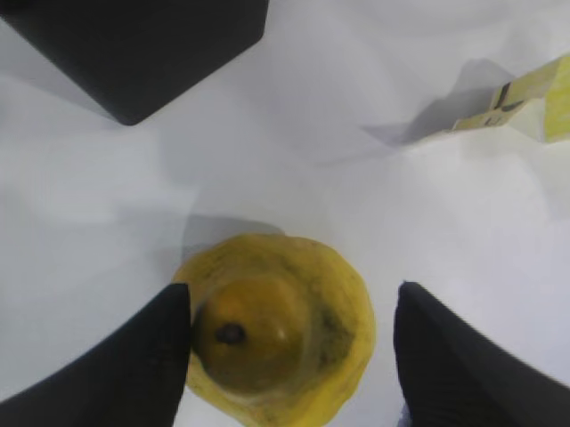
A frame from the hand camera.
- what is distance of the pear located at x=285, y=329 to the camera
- 10.8 centimeters.
